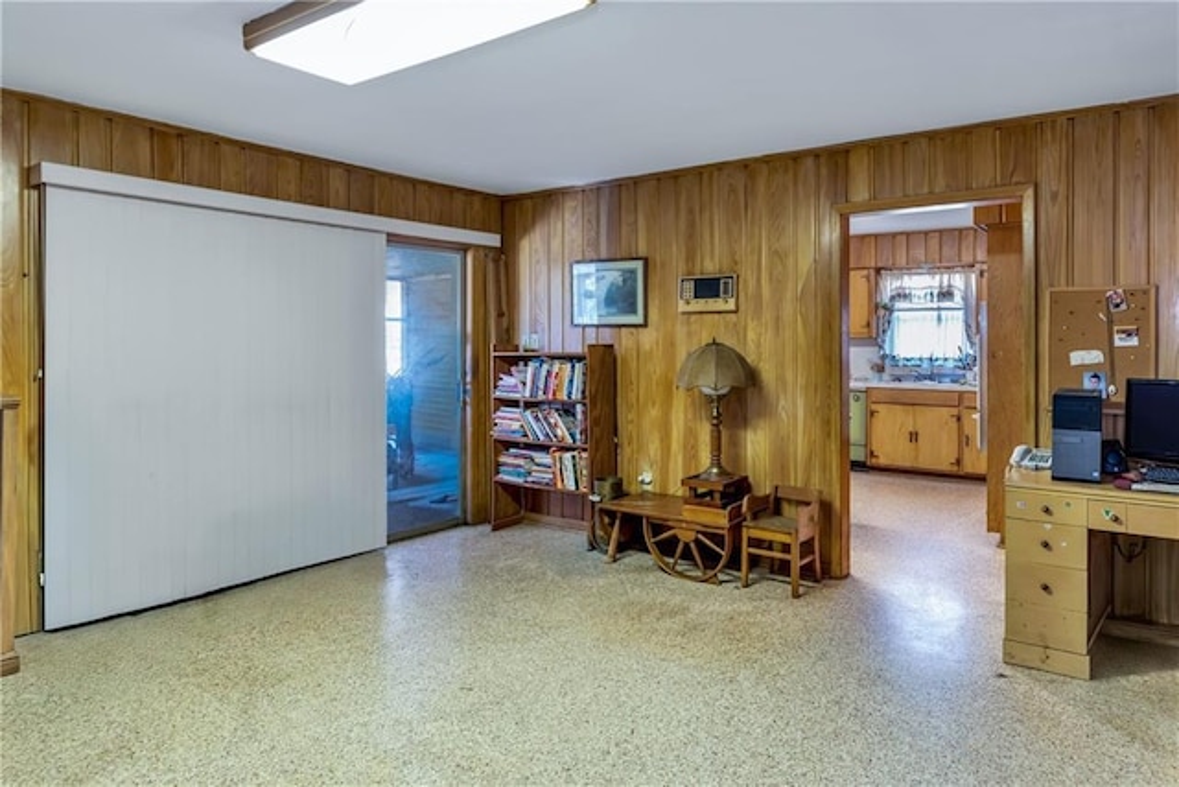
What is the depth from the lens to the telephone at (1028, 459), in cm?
339.6
